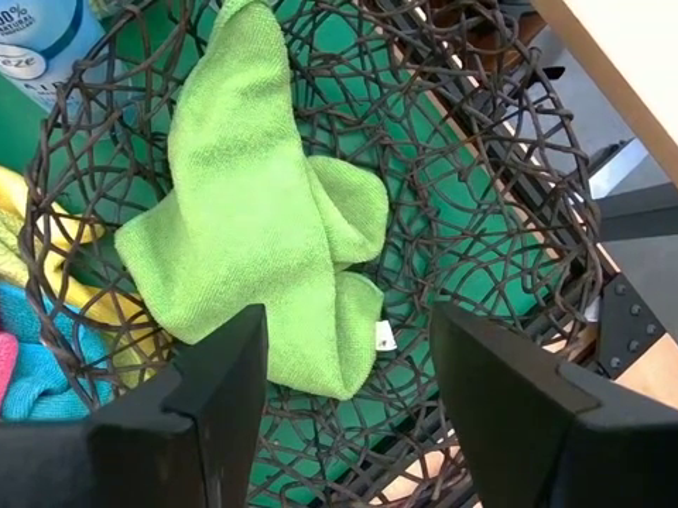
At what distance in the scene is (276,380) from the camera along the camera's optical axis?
282mm

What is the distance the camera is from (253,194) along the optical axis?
10.18 inches

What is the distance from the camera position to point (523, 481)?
0.072 m

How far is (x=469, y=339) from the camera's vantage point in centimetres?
8.7

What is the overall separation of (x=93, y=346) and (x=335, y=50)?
0.268 meters

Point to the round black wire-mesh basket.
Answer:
(488, 212)

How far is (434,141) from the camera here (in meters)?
0.352

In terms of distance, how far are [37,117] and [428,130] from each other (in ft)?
0.931

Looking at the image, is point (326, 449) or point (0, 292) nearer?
point (0, 292)

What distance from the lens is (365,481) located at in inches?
13.51

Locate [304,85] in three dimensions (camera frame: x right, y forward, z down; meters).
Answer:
(-0.026, 0.334, -0.123)

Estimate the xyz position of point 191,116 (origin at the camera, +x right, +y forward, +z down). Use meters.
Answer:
(-0.084, 0.255, -0.078)

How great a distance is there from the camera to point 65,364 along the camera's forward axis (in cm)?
21.3

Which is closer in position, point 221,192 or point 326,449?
point 221,192

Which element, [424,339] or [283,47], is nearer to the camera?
[283,47]

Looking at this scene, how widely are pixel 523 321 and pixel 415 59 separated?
216mm

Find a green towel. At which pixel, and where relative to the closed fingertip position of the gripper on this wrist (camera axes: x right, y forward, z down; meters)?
[262, 240], offset (-0.045, 0.146, -0.026)

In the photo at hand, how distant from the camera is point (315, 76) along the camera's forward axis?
1.096ft

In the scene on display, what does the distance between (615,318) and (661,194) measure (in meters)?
0.690
